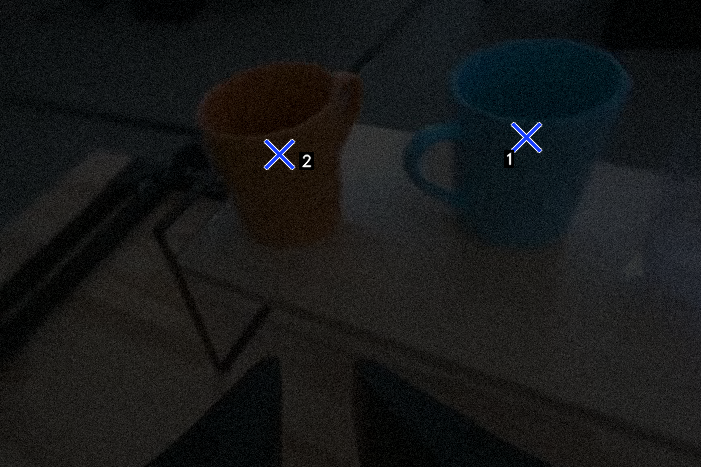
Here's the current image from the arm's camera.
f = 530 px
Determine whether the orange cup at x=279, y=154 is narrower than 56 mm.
no
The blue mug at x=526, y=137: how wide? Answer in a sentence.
A grasp on the blue mug at x=526, y=137 requires a jaw opening of about 83 mm.
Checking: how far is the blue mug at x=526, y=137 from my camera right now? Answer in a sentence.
From where the picture was taken, the blue mug at x=526, y=137 is about 267 mm away.
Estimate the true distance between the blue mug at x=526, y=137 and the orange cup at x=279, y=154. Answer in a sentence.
The direct distance between the blue mug at x=526, y=137 and the orange cup at x=279, y=154 works out to 131 mm.
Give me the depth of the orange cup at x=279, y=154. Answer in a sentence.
The camera is separated from the orange cup at x=279, y=154 by 306 mm.
